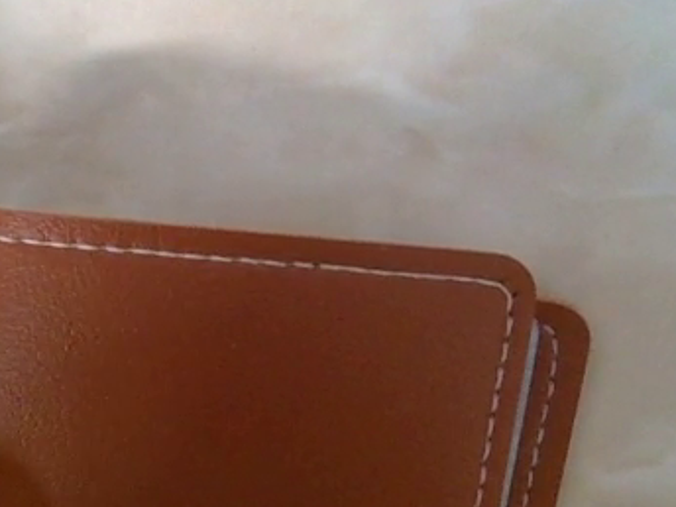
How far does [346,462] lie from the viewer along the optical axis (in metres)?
0.088

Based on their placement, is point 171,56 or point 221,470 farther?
point 171,56

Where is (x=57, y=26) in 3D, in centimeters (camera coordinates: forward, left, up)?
(11.6, 4.2, 3.4)

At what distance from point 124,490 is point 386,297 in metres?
0.038

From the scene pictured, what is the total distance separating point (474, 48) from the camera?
101 mm

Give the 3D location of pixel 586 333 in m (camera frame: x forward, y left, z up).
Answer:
(0.097, -0.030, -0.010)

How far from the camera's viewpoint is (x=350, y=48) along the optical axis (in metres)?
0.105

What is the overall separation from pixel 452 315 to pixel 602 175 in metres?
0.027

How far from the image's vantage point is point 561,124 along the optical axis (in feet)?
0.325

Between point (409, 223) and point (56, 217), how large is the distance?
4.5cm

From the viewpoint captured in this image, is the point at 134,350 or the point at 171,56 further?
the point at 171,56

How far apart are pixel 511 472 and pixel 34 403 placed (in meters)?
0.058

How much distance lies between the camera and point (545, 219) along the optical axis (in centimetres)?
10.0

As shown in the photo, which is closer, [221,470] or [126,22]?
[221,470]

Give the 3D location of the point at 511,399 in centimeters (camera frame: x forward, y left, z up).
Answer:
(8.9, -1.9, -1.6)

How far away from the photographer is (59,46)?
11.6 centimetres

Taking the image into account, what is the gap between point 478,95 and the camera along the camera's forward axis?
101mm

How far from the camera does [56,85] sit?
0.116 m

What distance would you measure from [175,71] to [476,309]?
55 mm

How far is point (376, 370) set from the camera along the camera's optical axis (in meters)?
0.088
